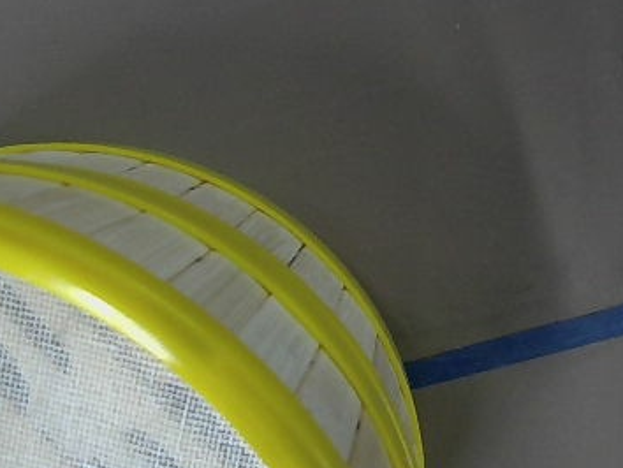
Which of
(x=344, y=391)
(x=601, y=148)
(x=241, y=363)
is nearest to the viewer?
(x=241, y=363)

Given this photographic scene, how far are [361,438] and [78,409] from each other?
0.207 feet

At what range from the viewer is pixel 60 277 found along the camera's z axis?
13.9 cm

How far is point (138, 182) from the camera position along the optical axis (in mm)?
211

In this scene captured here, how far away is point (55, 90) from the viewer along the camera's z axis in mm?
263

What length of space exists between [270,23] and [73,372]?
0.405ft

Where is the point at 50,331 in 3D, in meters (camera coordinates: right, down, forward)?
(-0.057, 0.021, 0.181)

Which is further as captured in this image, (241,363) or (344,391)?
(344,391)

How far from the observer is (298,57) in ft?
0.824

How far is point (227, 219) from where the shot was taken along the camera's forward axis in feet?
0.709

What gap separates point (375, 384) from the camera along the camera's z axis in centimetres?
20.4

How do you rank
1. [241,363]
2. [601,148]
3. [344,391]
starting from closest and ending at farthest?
[241,363], [344,391], [601,148]

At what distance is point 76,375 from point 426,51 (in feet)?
0.452

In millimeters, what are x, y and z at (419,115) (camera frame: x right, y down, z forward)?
(33, -37, 249)

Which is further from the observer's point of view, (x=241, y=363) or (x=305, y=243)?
(x=305, y=243)

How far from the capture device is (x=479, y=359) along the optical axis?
0.259 meters

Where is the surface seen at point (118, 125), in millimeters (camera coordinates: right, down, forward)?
(-60, -34, 262)

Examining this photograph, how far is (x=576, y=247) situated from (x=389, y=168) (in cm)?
6.4

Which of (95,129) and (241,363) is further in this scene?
(95,129)

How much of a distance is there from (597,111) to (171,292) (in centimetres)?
15.4

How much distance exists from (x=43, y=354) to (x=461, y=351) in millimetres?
133

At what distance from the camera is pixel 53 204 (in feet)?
0.533

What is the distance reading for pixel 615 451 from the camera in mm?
259
